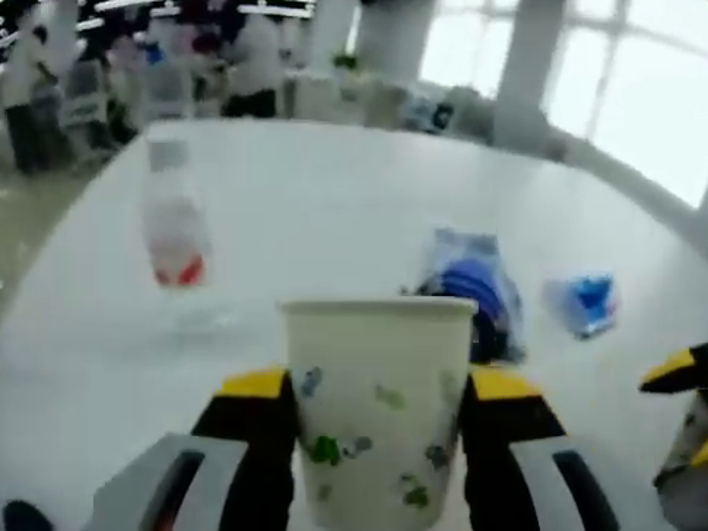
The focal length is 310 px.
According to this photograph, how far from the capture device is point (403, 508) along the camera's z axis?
78 mm

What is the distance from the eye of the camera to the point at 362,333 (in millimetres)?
83

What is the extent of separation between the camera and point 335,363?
85 millimetres

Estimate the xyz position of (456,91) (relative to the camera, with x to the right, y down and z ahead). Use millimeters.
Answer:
(935, -1610, 2446)

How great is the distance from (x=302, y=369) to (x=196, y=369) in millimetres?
190

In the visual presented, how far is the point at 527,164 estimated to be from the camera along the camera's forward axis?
3.781ft

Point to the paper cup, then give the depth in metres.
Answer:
(377,409), 0.080 metres

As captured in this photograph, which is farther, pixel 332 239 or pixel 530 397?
pixel 332 239

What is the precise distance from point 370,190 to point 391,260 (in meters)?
0.218

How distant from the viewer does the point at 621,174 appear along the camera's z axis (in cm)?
164.9

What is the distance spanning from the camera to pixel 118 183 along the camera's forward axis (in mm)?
442

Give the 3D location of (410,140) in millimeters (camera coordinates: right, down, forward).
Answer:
(191, -423, 985)

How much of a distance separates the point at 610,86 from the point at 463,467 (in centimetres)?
282.4

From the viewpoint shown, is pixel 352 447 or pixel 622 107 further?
pixel 622 107

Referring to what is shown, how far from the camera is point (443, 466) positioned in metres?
0.084

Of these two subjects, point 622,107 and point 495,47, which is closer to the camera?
point 622,107

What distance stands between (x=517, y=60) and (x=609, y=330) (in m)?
3.152

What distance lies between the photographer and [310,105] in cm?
261.3
